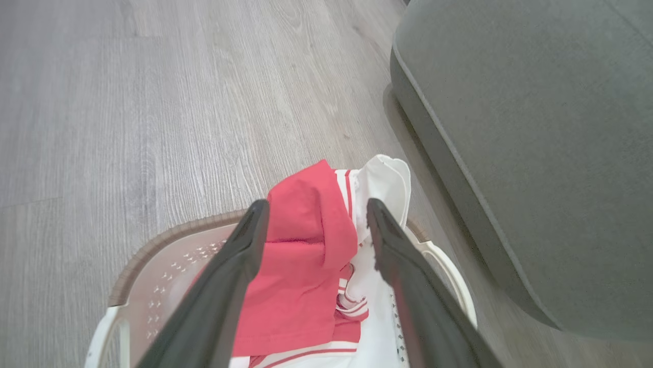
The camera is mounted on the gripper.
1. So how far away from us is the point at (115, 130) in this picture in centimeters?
37.0
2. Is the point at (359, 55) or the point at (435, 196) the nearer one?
point at (435, 196)
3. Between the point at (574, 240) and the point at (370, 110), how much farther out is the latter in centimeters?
26.3
